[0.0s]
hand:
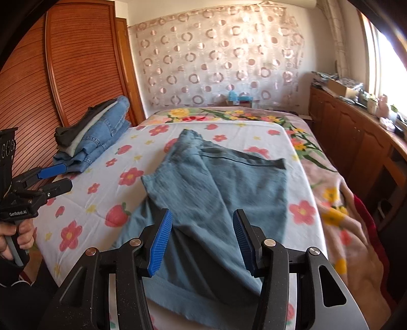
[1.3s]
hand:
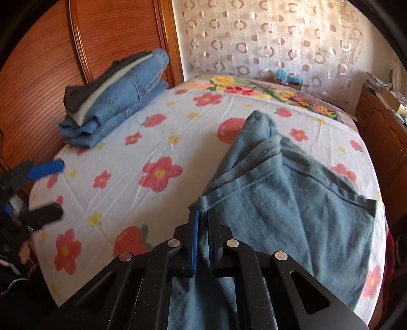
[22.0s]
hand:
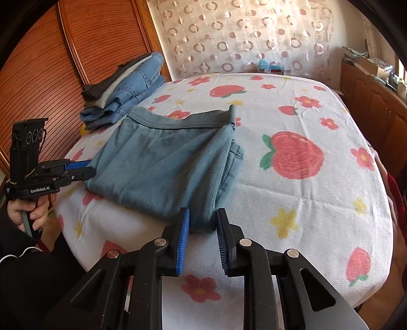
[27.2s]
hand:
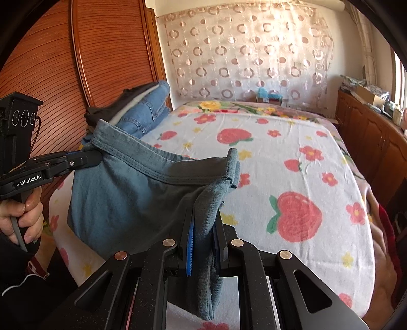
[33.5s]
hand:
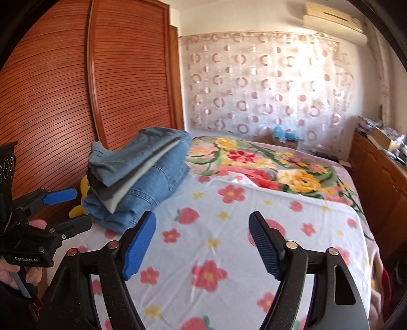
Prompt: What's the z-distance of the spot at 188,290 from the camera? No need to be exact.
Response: 185 mm

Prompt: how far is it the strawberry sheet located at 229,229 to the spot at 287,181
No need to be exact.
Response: 799 mm

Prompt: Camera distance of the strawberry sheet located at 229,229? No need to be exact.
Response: 273 mm

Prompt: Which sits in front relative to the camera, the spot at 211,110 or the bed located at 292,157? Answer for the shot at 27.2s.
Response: The bed located at 292,157

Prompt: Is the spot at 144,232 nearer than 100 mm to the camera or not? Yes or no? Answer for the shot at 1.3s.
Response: No

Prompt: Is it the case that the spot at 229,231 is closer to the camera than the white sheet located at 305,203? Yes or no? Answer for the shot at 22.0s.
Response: Yes

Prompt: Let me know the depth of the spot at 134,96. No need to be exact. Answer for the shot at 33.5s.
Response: 942 mm

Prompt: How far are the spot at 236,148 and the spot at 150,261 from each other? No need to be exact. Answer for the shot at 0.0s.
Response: 288 mm

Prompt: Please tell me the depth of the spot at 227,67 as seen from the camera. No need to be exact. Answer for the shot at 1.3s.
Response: 1743 mm

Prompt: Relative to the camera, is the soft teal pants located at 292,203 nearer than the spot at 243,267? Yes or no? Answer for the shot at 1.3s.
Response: No

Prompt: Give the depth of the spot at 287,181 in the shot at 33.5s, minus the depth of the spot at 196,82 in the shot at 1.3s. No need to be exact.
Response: -167 mm

